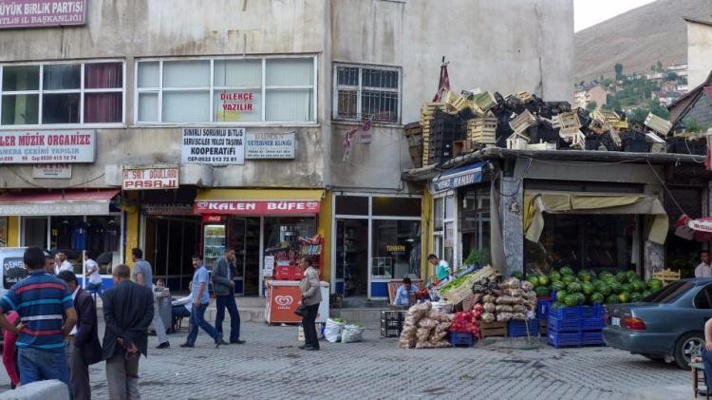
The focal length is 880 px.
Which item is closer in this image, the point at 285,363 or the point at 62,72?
the point at 285,363

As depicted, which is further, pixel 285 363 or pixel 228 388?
pixel 285 363

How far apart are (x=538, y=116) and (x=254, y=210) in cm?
734

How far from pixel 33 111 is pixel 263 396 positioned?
49.4 feet

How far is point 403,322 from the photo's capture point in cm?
1812

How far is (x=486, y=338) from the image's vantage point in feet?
55.1

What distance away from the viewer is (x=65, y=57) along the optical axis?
23.4m

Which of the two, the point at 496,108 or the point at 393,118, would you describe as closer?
the point at 496,108

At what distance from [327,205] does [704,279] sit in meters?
10.7

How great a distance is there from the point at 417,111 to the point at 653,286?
850 centimetres

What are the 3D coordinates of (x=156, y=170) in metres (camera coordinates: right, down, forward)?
(-5.01, -0.74, 21.97)

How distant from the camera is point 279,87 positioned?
74.0ft

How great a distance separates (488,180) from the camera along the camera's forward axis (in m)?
19.0

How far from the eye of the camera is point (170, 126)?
22.7 metres

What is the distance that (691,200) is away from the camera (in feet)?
65.3

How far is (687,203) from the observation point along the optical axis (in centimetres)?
1986

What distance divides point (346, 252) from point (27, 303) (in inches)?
585

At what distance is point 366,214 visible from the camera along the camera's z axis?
2305 cm

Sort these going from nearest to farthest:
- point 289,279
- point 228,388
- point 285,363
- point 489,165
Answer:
1. point 228,388
2. point 285,363
3. point 489,165
4. point 289,279

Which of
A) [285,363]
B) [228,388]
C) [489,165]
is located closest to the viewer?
[228,388]

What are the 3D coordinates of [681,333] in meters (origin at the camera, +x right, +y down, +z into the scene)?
(4.97, 2.03, 13.40)

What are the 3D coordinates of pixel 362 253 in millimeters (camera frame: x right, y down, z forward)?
(163, 1407, 23203)

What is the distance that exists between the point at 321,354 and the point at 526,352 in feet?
12.3
